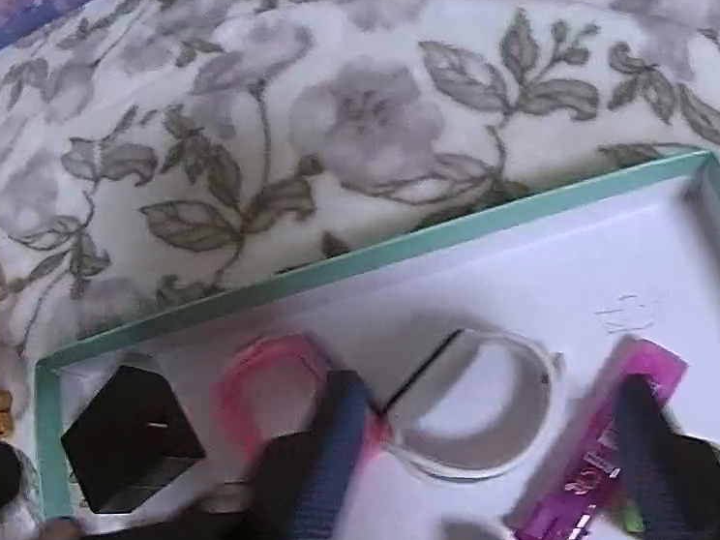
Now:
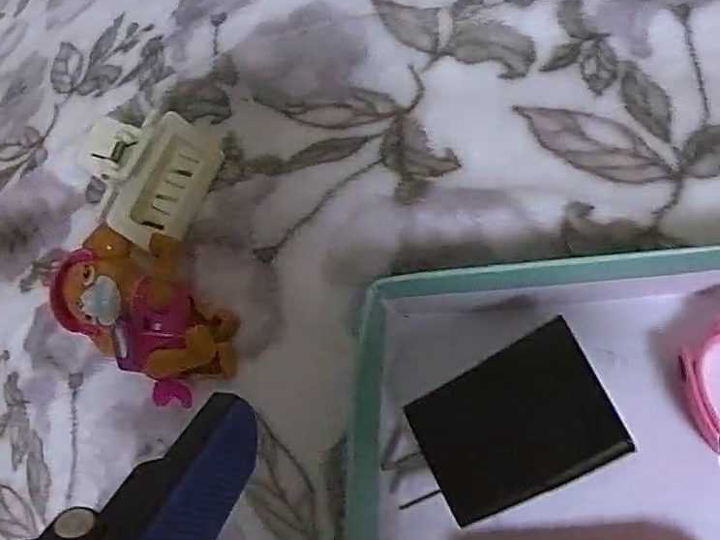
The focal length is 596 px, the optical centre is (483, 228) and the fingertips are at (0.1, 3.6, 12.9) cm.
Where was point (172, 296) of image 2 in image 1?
out of view
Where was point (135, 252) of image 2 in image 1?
out of view
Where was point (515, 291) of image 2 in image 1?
[123, 350]
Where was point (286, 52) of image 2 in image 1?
[16, 199]
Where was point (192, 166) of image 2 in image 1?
out of view
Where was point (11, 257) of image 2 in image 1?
out of view
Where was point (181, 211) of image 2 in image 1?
out of view
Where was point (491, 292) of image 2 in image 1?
[110, 353]
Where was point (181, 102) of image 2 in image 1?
out of view
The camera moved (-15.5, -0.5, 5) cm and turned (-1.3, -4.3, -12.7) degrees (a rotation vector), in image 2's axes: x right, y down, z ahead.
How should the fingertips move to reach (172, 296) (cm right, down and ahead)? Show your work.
Match in image 1: out of view, so can't triangulate
Depth: about 18.6 cm
Right of the camera: about -10.8 cm
Down from the camera: about 2.4 cm
From the fingertips = (right, down, depth) - fingertips = (-10.8, 2.4, 18.6) - (0.1, 3.6, 12.9) = (-10.9, -1.2, 5.7) cm
Between the fingers? no
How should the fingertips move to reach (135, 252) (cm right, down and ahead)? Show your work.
Match in image 1: out of view, so can't triangulate
Depth: about 19.3 cm
Right of the camera: about -12.8 cm
Down from the camera: about 0.9 cm
From the fingertips = (right, down, depth) - fingertips = (-12.8, 0.9, 19.3) - (0.1, 3.6, 12.9) = (-12.9, -2.7, 6.4) cm
Between the fingers? no
